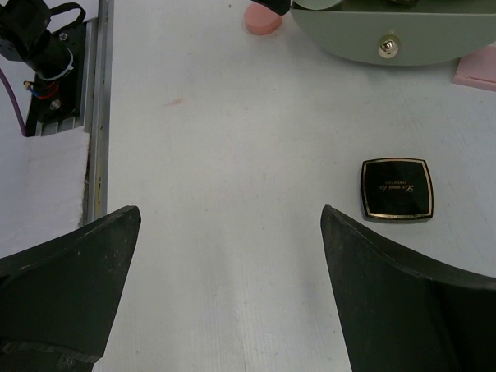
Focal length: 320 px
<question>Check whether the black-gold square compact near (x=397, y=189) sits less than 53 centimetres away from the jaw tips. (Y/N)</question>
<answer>Y</answer>
